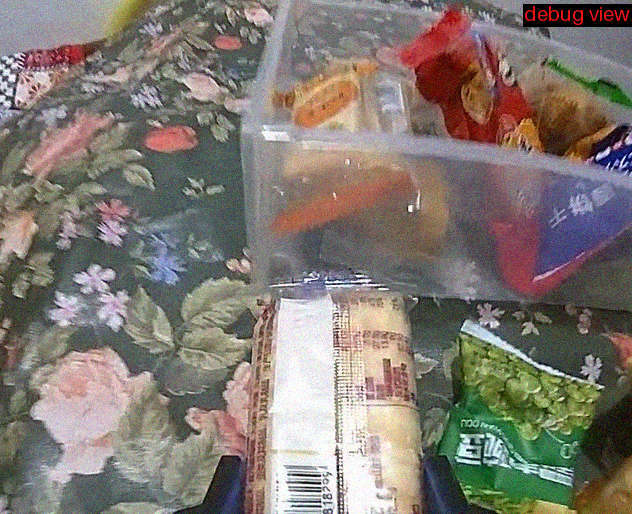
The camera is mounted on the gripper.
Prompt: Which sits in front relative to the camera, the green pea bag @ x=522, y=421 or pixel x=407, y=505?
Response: Looks like pixel x=407, y=505.

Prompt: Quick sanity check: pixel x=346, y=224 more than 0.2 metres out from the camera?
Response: nope

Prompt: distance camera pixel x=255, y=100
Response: Approximately 0.140 metres.

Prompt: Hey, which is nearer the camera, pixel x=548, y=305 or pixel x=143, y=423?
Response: Going with pixel x=143, y=423.

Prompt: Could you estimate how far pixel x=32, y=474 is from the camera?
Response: Maybe 0.121 metres.

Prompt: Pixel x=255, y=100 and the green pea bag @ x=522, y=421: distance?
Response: Straight line: 0.129 metres.

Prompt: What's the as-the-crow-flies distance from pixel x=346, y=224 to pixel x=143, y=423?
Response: About 0.093 metres apart.

